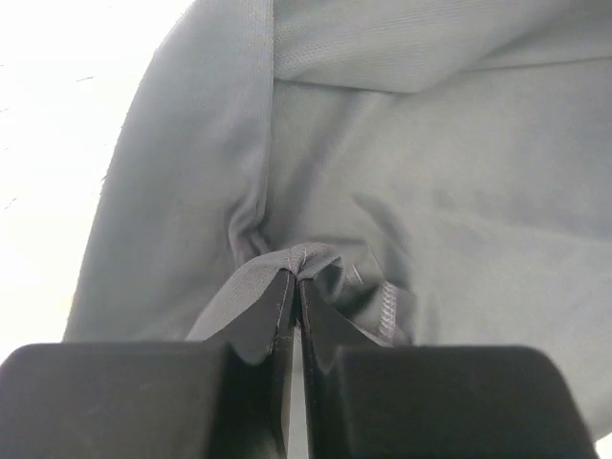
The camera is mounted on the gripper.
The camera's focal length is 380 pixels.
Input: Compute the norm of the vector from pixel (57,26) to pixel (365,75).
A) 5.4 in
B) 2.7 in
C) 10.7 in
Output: A)
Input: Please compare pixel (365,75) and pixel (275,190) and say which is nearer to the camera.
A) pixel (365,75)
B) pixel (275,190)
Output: A)
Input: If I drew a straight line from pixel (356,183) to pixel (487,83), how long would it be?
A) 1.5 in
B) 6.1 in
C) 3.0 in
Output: C)
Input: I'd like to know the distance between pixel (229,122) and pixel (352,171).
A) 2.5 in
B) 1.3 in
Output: A)
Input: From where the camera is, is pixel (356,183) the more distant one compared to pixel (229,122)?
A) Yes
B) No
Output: A)
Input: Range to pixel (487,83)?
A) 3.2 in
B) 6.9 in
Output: B)
